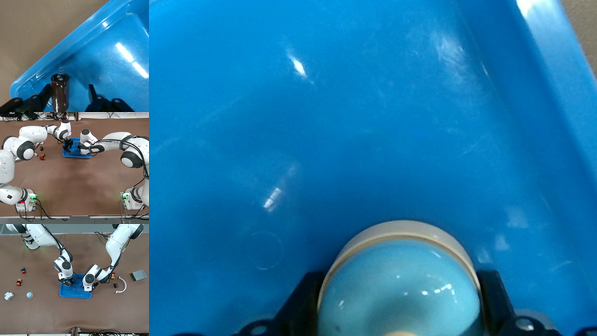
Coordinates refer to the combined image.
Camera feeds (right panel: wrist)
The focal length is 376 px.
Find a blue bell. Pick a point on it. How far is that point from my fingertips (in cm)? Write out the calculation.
Where the fingertips would meet: pixel (401, 286), depth ≈ 16.4 cm
Blue bell: pixel (401, 303), depth ≈ 11.5 cm
Ahead = object depth - fingertip depth = 11.5 - 16.4 = -4.9 cm
Right of the fingertips ≈ 0.3 cm
Down from the fingertips ≈ -1.2 cm
Total distance = √(ahead² + right² + down²) = √((-4.9)² + 0.3² + (-1.2)²) = 5.1 cm
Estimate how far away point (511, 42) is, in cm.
12.6
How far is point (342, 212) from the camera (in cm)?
15.4
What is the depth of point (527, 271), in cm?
15.2
